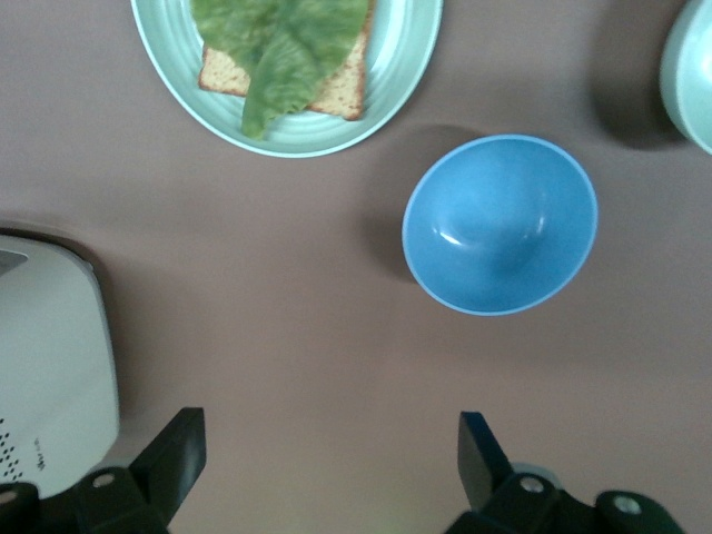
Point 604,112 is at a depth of 0.318 meters.
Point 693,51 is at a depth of 0.283 meters.
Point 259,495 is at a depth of 0.522 meters.
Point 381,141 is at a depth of 0.334 meters.
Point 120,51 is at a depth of 0.312 meters.
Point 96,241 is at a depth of 0.380 meters.
